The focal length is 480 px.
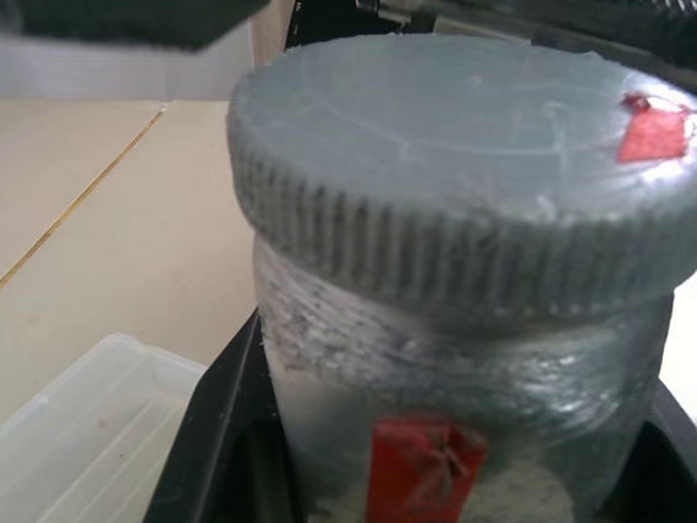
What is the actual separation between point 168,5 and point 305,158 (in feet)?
0.103

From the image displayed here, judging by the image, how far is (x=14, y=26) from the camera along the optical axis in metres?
0.048

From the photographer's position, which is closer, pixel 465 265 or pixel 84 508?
pixel 465 265

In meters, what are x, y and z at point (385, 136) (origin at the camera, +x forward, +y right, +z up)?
(0.056, 0.004, 0.015)

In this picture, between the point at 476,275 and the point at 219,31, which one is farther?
the point at 219,31

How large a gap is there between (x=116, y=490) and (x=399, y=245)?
0.220m

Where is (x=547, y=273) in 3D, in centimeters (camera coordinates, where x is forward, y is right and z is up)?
(4.8, 2.0, -0.1)

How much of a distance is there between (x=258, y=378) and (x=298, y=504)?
1.8 centimetres

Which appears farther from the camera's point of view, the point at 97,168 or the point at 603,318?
the point at 97,168

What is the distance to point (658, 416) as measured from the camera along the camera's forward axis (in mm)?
64

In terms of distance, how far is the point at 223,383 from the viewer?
6.8cm

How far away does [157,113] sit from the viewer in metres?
0.590

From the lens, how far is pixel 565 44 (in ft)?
0.241

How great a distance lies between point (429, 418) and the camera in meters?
0.060

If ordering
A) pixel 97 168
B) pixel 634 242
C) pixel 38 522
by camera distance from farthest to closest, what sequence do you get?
pixel 97 168 > pixel 38 522 > pixel 634 242

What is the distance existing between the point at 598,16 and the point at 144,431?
0.798 ft

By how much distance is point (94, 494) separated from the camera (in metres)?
0.211

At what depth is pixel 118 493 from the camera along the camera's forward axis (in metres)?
0.212

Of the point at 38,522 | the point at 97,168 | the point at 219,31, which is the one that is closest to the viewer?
the point at 219,31

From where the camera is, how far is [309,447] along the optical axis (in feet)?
0.203

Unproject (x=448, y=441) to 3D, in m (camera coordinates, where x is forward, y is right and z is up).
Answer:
(0.060, 0.013, -0.023)

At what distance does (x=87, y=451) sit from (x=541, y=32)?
0.247 m
